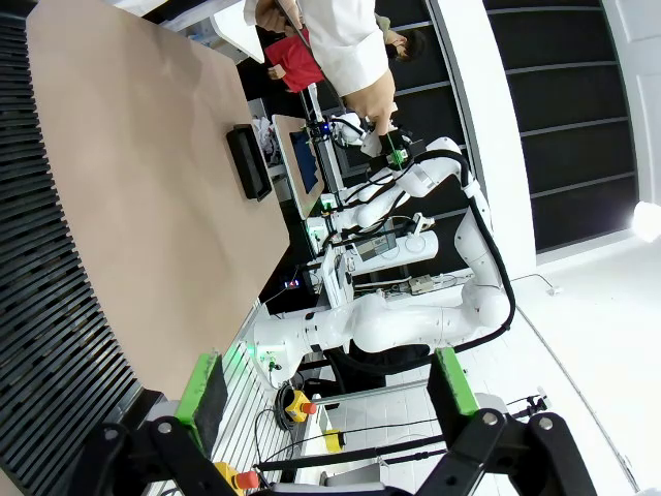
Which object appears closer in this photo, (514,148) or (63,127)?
(63,127)

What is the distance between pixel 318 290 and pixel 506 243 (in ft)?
10.813

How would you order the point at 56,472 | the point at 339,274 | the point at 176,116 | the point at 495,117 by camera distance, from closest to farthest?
1. the point at 56,472
2. the point at 176,116
3. the point at 339,274
4. the point at 495,117

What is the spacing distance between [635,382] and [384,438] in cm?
243.6

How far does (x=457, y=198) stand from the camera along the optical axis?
485.9 centimetres

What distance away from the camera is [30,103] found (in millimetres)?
246

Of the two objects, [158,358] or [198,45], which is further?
[198,45]

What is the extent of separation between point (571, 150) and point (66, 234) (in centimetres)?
567.5

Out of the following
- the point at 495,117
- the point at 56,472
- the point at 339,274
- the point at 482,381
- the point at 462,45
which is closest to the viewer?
the point at 56,472

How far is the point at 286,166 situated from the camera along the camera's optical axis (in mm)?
1895

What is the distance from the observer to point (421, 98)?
442.7cm

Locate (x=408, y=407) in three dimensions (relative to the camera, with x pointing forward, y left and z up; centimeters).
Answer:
(350.1, -78.8, -155.2)

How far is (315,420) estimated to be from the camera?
4.094ft

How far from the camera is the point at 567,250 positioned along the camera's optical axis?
4860mm

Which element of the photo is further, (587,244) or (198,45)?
(587,244)

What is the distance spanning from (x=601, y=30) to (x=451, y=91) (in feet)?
8.588

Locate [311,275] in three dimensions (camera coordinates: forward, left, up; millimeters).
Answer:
(2801, 141, -164)

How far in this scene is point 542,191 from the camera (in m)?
4.671

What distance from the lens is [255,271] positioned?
0.813 metres

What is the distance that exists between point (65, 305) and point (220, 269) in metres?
0.386

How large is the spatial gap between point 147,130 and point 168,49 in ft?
0.754

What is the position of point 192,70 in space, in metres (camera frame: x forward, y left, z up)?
(0.679, 0.286, 0.380)

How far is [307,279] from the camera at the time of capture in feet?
9.274
